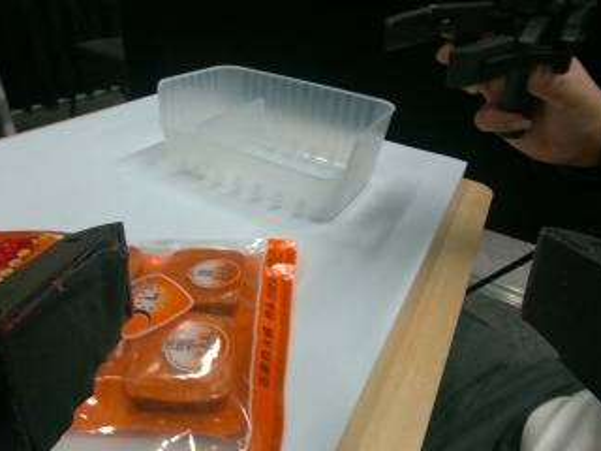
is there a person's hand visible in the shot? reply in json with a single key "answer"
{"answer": "yes"}

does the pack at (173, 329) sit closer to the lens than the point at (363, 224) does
yes

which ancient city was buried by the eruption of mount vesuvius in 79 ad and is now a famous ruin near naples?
that was pompeii.

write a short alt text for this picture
a clear plastic container and shiny orange packaging sit on a white tabletop, with gripper jaws at the edges and a hand holding a black device.

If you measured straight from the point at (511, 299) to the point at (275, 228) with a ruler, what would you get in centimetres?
around 119.0 cm

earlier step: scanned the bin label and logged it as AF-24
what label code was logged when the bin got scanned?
the bin label was logged as AF-24.

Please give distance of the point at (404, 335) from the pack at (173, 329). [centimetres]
around 16.8 cm

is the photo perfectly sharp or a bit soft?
it's a bit soft and grainy, with fine details hard to make out.

